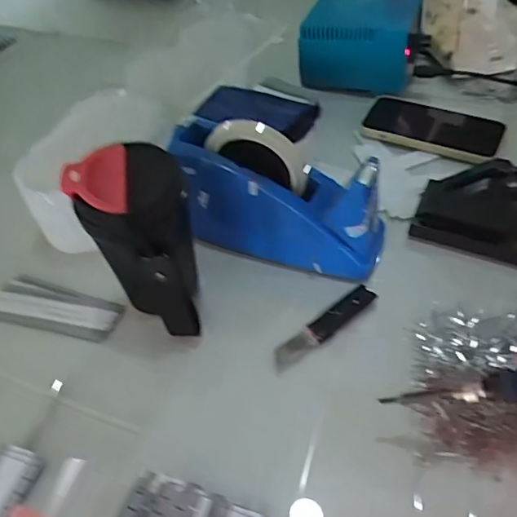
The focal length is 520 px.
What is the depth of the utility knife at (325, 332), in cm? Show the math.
Edges: (275, 365), (371, 291)
True size across the line of sight ≈ 10.5 cm
Size in the image = √((371 − 275)² + (365 − 291)²) = 121 px
Depth = focal length × true size ÷ size in the image = 520 × 10.5 ÷ 121 = 45.1 cm
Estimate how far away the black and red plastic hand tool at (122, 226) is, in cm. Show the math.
Edges: (95, 150), (199, 334)
True size across the line of sight ≈ 17.4 cm
Size in the image = √((199 − 95)² + (334 − 150)²) = 211 px
Depth = focal length × true size ÷ size in the image = 520 × 17.4 ÷ 211 = 42.9 cm
